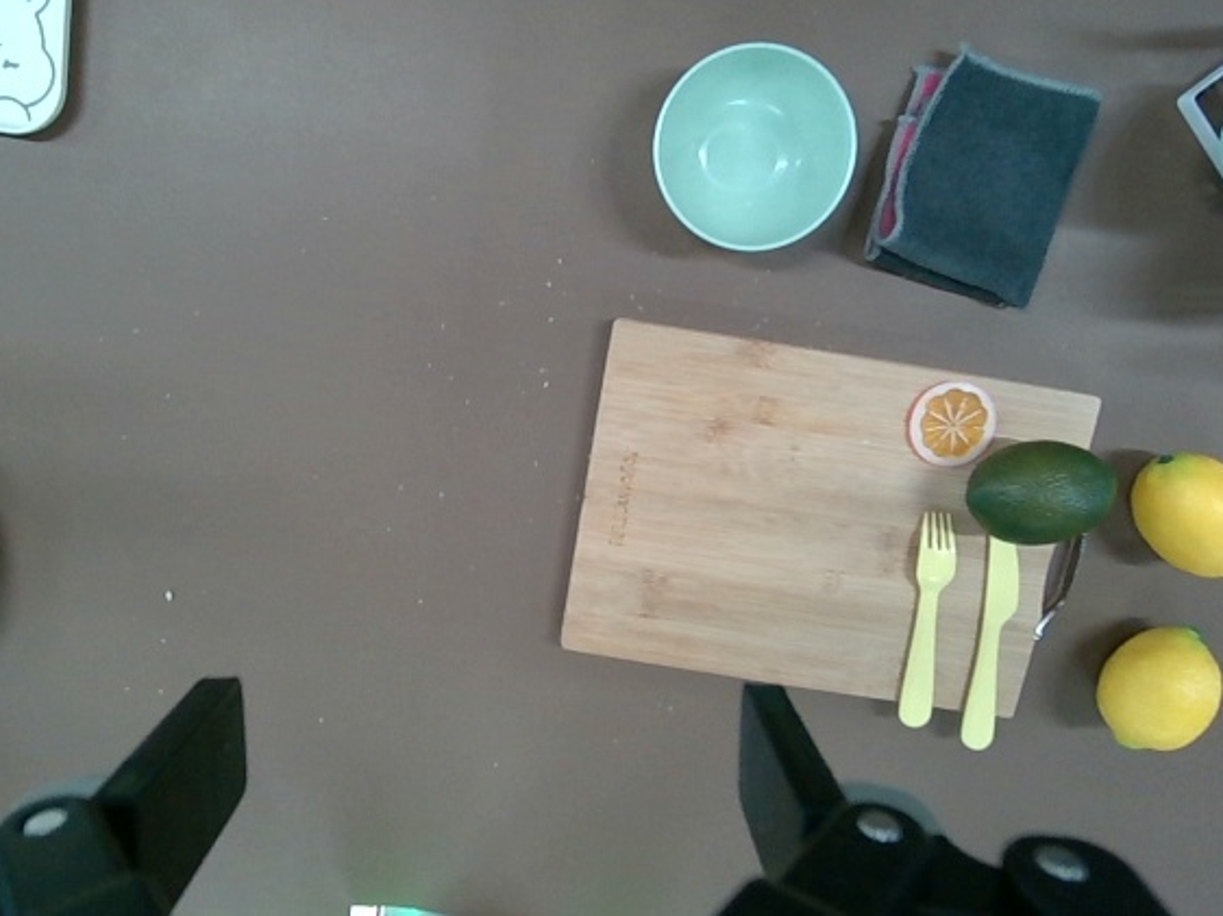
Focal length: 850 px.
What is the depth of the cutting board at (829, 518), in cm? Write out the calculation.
Physical size ≈ 23.7 cm
Edges: (801, 686), (857, 358)
Apparent size = sqrt((857 - 801)^2 + (686 - 358)^2) = 333 px
Depth = focal length * physical size / apparent size = 850 * 23.7 / 333 = 60.5 cm
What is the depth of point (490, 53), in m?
0.548
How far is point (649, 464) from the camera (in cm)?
57.4
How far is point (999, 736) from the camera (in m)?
0.613
